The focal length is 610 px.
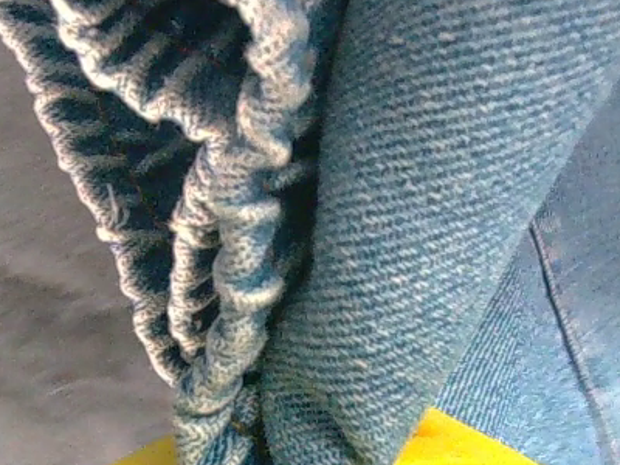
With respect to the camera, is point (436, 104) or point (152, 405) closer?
point (436, 104)

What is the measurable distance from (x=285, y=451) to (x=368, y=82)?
40 millimetres

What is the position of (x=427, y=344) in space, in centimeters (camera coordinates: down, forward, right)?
(1.2, 6.5, 1.2)

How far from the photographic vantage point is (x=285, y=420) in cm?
6.7

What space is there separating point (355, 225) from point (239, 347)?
1.8 centimetres

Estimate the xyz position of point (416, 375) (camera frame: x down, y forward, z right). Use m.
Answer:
(0.015, 0.065, 0.011)

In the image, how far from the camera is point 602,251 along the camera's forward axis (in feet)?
0.582

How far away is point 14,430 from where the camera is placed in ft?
0.816

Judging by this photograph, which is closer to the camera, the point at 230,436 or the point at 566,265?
the point at 230,436

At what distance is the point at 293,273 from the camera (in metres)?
0.068

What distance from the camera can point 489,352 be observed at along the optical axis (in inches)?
5.99

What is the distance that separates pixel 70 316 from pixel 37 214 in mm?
46

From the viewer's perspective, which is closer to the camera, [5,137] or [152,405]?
[5,137]

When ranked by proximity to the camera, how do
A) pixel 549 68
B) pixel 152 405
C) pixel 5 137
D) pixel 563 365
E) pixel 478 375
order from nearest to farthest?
pixel 549 68 → pixel 478 375 → pixel 563 365 → pixel 5 137 → pixel 152 405

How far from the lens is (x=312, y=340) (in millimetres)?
66

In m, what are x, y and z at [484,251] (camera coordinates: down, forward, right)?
(0.002, 0.063, 0.018)

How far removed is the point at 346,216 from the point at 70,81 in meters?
0.044

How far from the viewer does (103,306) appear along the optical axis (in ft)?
0.887

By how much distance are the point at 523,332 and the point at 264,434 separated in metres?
0.107

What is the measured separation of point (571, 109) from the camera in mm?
60

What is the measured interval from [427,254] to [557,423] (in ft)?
0.451

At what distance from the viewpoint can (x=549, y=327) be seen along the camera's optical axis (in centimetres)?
16.6

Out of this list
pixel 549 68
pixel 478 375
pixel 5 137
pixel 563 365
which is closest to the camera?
pixel 549 68
